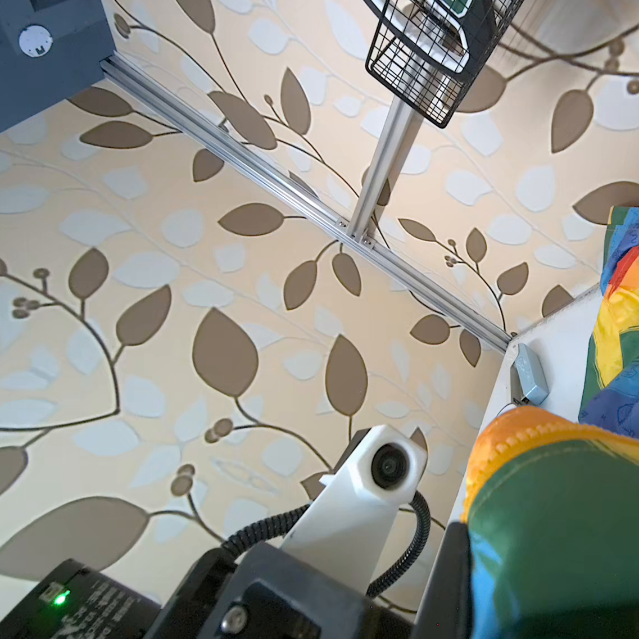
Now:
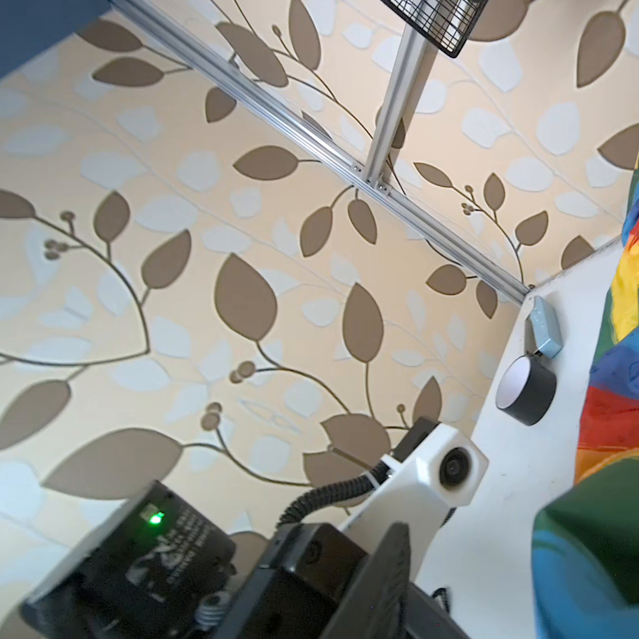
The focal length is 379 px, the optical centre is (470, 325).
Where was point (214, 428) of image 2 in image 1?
[185, 493]
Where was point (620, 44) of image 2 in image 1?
[589, 117]
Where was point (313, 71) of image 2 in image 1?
[303, 135]
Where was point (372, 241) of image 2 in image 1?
[356, 293]
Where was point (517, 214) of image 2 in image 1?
[499, 266]
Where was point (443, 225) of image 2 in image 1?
[426, 277]
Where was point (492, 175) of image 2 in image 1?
[474, 230]
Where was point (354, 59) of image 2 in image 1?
[342, 126]
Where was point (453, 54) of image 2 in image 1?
[442, 125]
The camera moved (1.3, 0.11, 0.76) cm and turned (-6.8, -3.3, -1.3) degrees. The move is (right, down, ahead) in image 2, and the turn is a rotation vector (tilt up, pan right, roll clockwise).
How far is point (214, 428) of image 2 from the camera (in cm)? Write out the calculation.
In image 1: (185, 493)
Lens distortion: small, but non-square pixels can throw off triangulation
Estimated depth ≈ 61.4 cm
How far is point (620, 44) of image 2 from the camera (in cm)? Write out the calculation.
In image 1: (589, 117)
Lens distortion: small, but non-square pixels can throw off triangulation
Estimated depth ≈ 44.2 cm
